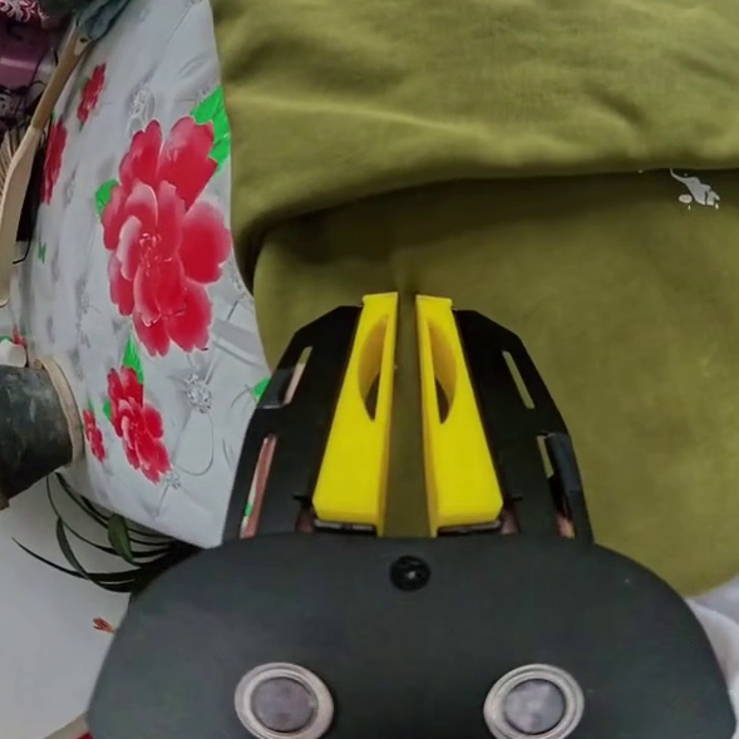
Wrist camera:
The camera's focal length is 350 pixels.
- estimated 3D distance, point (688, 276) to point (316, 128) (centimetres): 22.5
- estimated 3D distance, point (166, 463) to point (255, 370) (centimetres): 23.8
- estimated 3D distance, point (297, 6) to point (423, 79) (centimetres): 11.3
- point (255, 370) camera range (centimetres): 29.8
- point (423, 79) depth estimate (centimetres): 15.4
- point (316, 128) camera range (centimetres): 16.5
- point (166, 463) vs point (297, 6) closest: point (297, 6)
